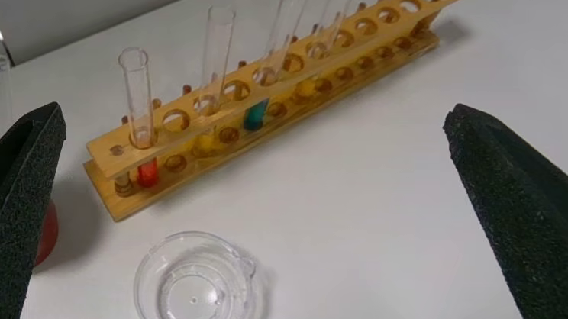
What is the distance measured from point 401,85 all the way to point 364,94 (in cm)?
4.6

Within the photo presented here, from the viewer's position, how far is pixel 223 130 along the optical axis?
0.481m

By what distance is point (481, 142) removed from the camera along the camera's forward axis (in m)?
0.114

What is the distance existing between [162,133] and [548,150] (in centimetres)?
39.7

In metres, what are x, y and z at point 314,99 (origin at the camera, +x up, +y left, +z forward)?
(0.062, -0.029, 0.513)

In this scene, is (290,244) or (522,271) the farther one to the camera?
(290,244)

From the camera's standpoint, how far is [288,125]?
0.500 meters

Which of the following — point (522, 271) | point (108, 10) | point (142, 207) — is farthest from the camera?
point (108, 10)

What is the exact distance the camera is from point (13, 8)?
17.74 inches

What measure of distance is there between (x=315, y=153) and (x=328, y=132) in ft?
0.100

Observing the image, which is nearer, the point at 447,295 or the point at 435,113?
the point at 447,295

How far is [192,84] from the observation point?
521mm

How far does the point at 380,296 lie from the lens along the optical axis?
17.14 inches

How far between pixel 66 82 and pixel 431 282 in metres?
0.407

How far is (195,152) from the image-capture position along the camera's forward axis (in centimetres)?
46.4

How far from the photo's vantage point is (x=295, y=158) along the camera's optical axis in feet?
1.618

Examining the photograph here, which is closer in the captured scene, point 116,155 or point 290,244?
point 116,155

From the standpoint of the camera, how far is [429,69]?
578 mm

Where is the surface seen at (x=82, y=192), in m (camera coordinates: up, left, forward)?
(-0.031, 0.188, 0.441)

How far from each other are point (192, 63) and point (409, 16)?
0.753ft

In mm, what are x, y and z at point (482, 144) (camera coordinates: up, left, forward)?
(3, -42, 113)

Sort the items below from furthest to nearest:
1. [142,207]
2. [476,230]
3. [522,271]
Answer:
[476,230]
[142,207]
[522,271]

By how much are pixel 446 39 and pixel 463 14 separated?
53 mm
